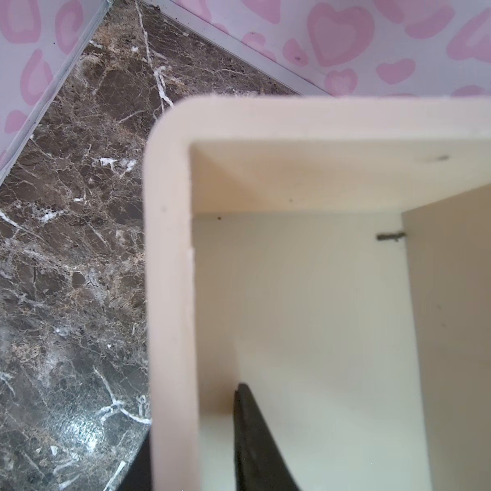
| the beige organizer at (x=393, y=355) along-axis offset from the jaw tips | 3.0 centimetres |
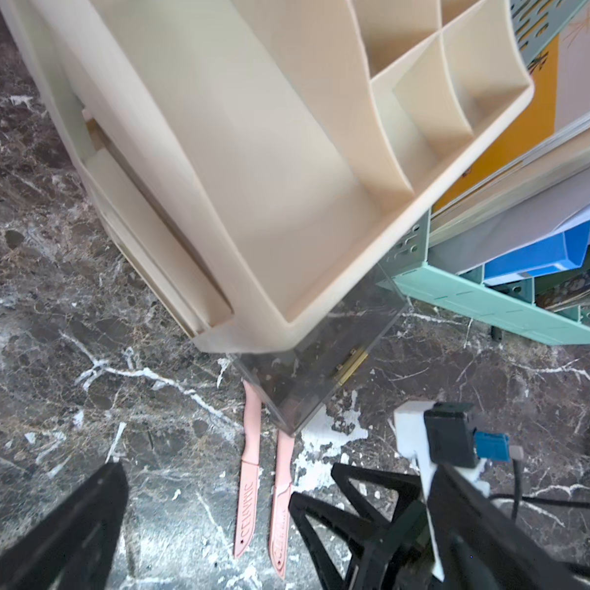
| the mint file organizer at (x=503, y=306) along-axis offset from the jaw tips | 29.4 centimetres |
